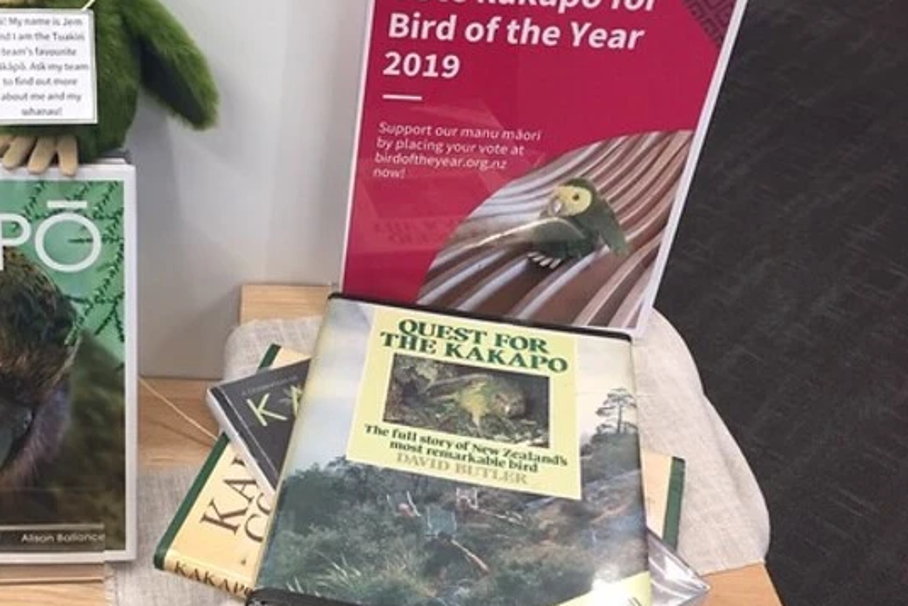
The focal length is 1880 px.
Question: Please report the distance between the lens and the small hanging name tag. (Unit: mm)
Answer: 1148

